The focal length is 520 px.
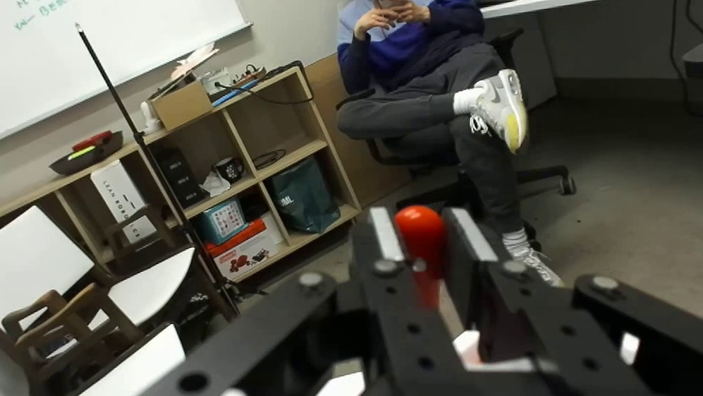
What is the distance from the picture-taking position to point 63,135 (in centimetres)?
198.4

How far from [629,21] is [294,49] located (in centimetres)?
147.4

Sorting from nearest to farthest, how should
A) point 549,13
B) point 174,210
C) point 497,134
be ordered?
point 497,134 < point 174,210 < point 549,13

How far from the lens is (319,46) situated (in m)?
2.289

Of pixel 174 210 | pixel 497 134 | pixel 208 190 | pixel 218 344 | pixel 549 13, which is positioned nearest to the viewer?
pixel 218 344

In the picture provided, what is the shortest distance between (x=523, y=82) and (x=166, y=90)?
189.7 cm

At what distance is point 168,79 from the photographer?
6.820 feet

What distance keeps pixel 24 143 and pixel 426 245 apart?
221.5 centimetres

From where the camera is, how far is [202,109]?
1.860 m

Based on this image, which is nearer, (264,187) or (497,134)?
(497,134)

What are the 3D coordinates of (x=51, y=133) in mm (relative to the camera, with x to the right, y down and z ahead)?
(-1183, -256, 1966)

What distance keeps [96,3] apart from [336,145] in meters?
1.108

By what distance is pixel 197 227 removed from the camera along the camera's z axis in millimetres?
2065

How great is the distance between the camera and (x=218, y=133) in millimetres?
2136

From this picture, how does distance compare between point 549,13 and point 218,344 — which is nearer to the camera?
point 218,344

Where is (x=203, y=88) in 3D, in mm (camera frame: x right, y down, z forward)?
(-542, -400, 1854)

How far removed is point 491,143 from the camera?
4.886 feet

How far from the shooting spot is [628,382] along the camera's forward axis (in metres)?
0.089

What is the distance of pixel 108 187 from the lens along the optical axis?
5.839ft

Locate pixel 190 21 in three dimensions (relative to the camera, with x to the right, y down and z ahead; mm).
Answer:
(-657, -721, 2062)

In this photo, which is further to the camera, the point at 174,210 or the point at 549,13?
the point at 549,13

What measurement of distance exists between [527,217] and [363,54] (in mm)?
891

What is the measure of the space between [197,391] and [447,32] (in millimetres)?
1918
